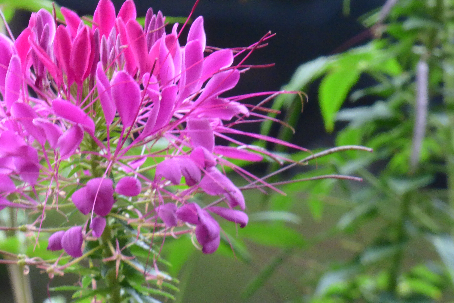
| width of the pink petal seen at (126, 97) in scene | 0.010 m |
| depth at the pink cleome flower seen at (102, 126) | 0.407 m |
